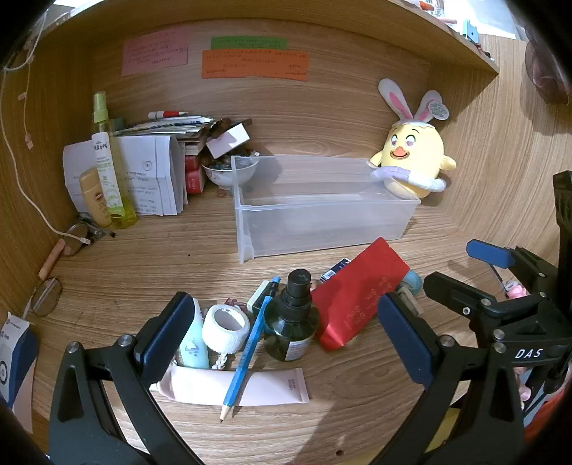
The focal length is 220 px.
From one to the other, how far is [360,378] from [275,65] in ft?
1.64

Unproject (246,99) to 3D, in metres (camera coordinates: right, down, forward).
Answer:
(-0.078, -0.260, 0.376)

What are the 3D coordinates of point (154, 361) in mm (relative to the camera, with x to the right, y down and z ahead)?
(-48, 48, 60)

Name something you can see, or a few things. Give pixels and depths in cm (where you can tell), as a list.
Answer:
- pink tube (265, 388): 13.8 cm
- clear bin (322, 207)
- table (143, 258): 24.6 cm

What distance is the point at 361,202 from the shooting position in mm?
250

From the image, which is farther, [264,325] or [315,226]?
[315,226]

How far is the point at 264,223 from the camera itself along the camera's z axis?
234mm

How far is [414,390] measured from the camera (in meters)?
0.14

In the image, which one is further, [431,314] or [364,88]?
[364,88]

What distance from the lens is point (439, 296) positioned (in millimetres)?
115

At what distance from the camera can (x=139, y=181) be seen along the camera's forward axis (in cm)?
28.1

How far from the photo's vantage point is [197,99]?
351 millimetres

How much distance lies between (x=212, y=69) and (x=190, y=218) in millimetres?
291

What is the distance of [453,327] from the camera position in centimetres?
19.0

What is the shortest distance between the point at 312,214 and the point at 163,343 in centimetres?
20.2

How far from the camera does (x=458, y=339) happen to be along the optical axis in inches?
6.86

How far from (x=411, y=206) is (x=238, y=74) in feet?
1.27

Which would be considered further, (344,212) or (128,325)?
(344,212)
